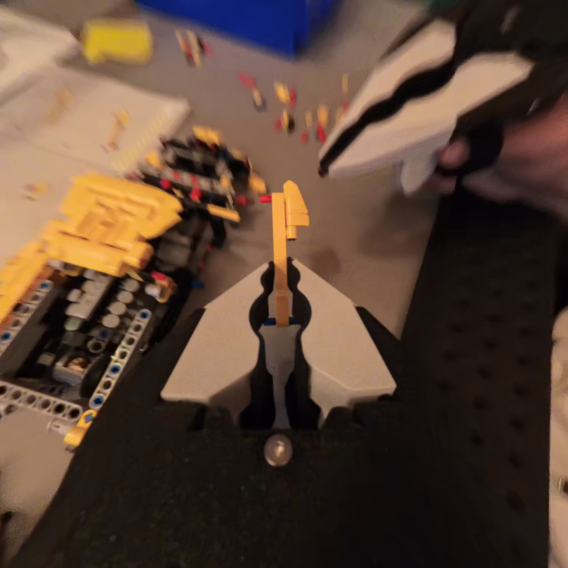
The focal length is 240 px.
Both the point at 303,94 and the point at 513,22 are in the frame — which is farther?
the point at 303,94

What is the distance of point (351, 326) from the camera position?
86mm

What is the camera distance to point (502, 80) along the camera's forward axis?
0.117 m

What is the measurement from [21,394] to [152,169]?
0.178 meters

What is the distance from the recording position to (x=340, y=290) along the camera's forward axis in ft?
0.667

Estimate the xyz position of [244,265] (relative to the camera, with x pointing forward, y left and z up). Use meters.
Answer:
(0.207, 0.034, 0.016)

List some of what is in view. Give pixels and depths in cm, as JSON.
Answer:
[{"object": "long yellow beam", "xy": [279, 233], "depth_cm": 15.1}]

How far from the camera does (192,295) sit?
194mm

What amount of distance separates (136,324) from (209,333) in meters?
0.085

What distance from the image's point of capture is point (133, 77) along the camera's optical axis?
0.296 m

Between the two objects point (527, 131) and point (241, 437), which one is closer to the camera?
point (241, 437)

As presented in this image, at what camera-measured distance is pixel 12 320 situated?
0.137m

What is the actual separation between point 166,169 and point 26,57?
29.0 centimetres

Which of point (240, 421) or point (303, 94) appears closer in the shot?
point (240, 421)

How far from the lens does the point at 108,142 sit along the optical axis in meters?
0.250

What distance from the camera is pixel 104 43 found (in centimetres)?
31.5

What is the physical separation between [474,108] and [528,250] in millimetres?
158

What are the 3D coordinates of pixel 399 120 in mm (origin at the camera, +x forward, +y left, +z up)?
(125, -60, 86)
